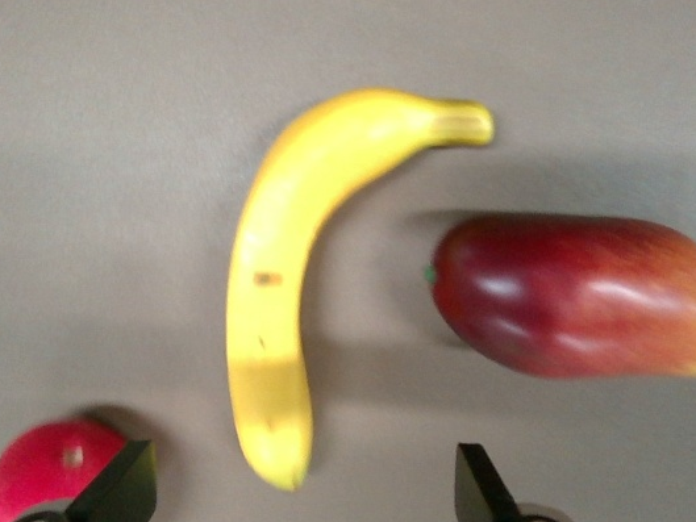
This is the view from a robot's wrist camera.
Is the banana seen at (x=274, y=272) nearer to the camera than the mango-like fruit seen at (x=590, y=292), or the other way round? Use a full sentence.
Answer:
Between the mango-like fruit seen at (x=590, y=292) and the banana seen at (x=274, y=272), the one closer to the camera is the mango-like fruit.
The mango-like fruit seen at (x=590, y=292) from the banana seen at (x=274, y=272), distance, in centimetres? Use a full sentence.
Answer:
A string stretched from the mango-like fruit seen at (x=590, y=292) to the banana seen at (x=274, y=272) would measure 11.7 cm.
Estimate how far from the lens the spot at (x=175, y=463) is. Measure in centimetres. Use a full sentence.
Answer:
The spot at (x=175, y=463) lies at roughly 26.1 cm from the camera.
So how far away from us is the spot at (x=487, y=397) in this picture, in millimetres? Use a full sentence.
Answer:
The distance from the camera to the spot at (x=487, y=397) is 243 mm.
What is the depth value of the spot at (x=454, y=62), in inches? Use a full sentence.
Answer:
The spot at (x=454, y=62) has a depth from the camera of 8.8 in.
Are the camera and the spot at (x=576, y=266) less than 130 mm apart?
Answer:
no
